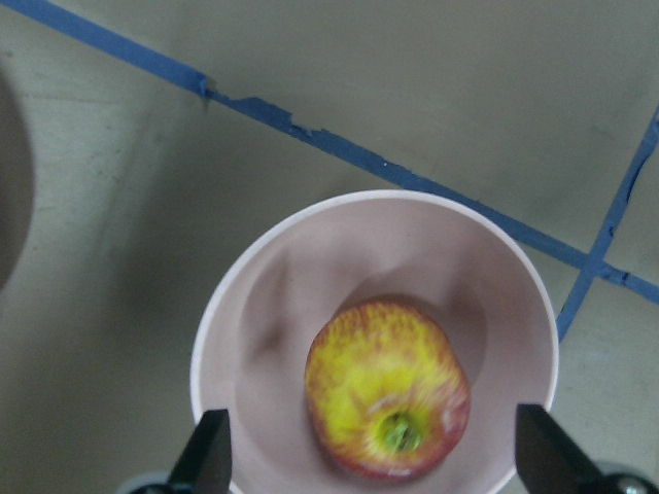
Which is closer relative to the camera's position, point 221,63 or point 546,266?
point 221,63

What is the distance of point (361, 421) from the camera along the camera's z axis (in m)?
0.196

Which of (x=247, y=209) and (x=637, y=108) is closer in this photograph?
(x=247, y=209)

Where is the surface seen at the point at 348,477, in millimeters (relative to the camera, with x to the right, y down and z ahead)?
(7, 111, 229)

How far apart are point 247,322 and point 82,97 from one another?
0.423ft

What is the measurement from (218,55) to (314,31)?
0.047 metres

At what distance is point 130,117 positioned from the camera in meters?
0.222

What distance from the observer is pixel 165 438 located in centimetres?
25.1

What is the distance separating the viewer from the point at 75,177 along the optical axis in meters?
0.223

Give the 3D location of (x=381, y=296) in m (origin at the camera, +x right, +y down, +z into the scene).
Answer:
(0.025, 0.027, 0.253)

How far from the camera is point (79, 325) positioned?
0.769ft

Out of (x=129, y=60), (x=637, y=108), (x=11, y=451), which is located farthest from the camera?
(x=637, y=108)

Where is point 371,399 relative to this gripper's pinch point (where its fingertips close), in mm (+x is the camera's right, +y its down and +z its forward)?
(3, 4, 34)

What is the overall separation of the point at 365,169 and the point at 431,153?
36 millimetres

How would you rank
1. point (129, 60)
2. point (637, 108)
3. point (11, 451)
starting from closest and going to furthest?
point (129, 60)
point (11, 451)
point (637, 108)

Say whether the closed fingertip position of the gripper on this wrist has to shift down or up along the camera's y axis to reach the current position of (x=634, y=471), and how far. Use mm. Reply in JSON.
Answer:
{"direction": "down", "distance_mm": 86}

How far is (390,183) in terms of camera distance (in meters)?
0.246

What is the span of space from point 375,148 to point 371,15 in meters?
0.063

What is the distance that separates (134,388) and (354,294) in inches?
4.84

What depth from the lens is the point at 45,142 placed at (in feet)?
0.715

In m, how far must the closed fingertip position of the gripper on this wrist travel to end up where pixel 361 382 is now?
0.034

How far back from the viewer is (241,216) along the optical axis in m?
0.237

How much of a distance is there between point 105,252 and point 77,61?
0.088 m

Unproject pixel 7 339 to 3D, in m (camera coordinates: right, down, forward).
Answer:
(-0.158, 0.045, 0.230)

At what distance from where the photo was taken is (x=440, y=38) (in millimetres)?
238

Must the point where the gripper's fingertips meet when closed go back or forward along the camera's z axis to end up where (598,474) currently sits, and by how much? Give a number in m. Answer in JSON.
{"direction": "back", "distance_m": 0.049}
